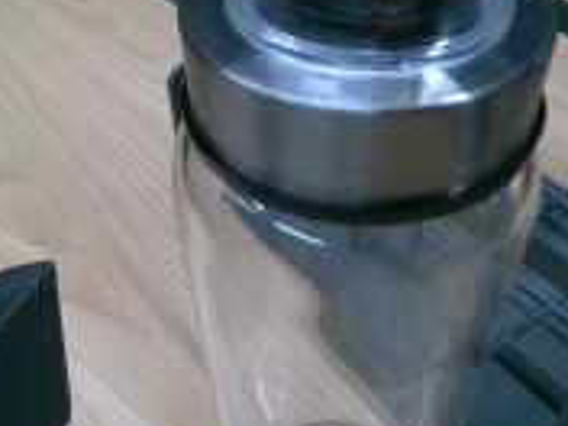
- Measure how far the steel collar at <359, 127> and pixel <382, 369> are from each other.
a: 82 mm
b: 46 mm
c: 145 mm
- b
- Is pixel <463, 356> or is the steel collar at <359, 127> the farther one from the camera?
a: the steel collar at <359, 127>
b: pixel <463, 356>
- b
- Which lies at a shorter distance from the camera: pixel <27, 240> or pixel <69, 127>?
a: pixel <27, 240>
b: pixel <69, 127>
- a
